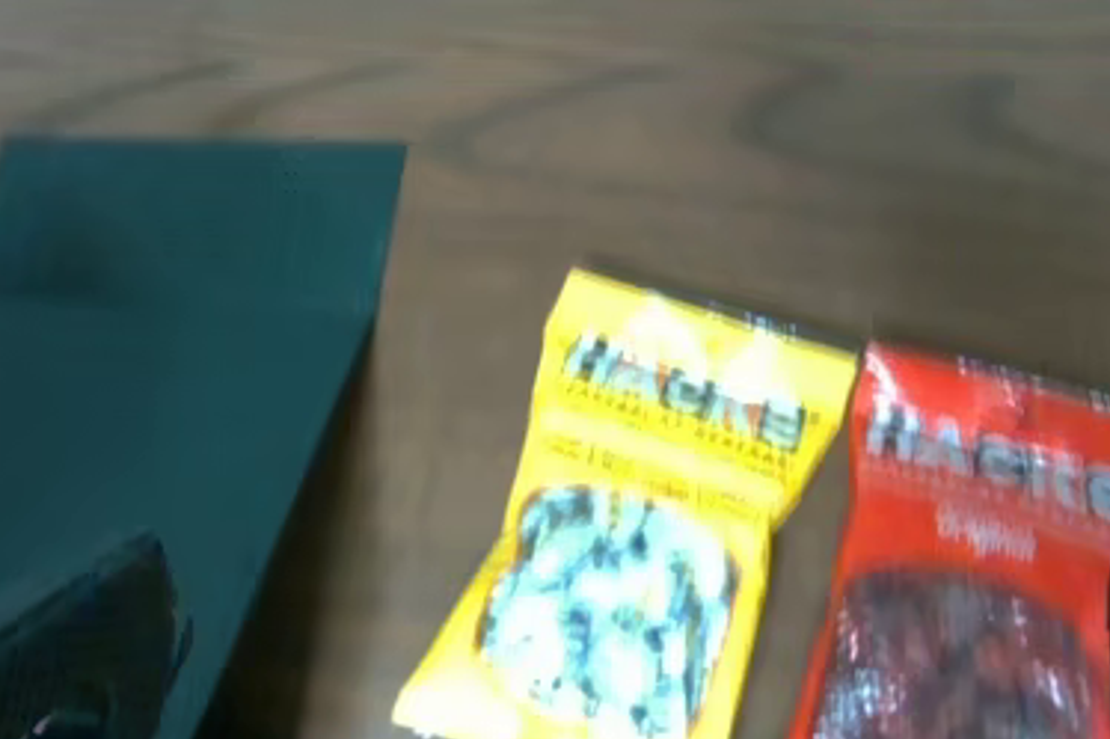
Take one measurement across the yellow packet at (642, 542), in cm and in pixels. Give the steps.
Actual span ≈ 9.0 cm
Endpoints: (511, 499), (765, 583)
Apparent span = √((765 - 511)² + (583 - 499)²) = 268 px
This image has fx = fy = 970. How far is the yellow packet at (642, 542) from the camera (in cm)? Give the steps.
Depth = focal length × actual span / apparent span = 970 × 9.0 / 268 = 32.6 cm
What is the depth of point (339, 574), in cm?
36.0
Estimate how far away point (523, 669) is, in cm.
31.7
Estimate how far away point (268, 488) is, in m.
0.333
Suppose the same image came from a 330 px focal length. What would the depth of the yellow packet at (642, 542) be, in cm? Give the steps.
Depth = focal length × actual span / apparent span = 330 × 9.0 / 268 = 11.1 cm
